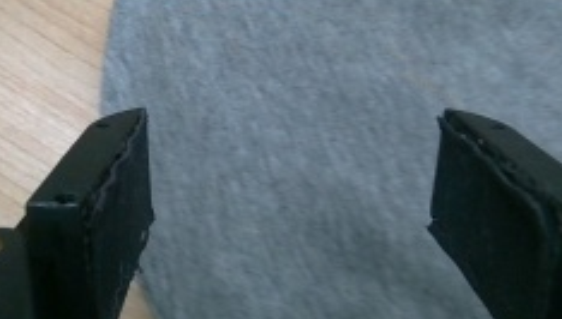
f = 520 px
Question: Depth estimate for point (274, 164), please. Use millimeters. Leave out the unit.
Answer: 135

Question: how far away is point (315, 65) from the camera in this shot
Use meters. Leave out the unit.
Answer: 0.147

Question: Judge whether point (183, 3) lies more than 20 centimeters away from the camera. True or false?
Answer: False

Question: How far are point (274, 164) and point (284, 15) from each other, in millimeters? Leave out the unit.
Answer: 47

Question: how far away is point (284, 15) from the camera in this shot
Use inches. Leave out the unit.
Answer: 6.0

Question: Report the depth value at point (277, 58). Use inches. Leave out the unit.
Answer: 5.8

